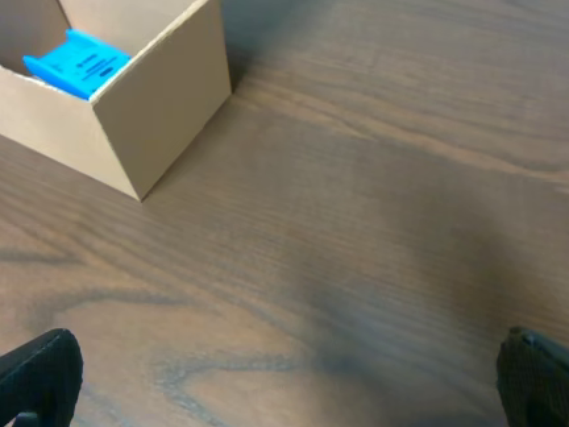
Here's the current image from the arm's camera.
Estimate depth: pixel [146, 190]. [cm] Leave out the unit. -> 33
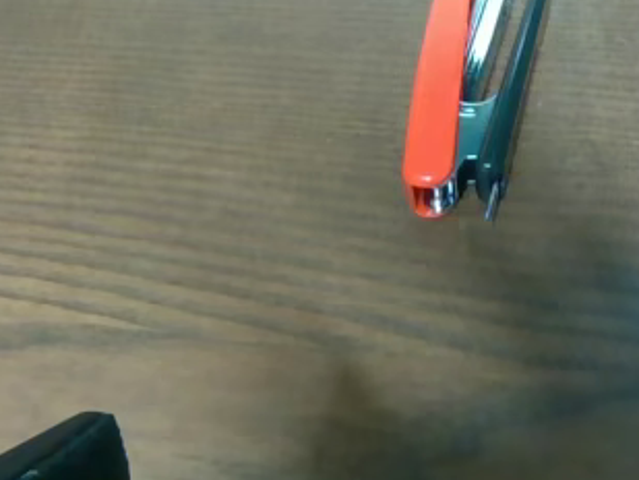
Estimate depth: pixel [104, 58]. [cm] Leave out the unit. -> 28
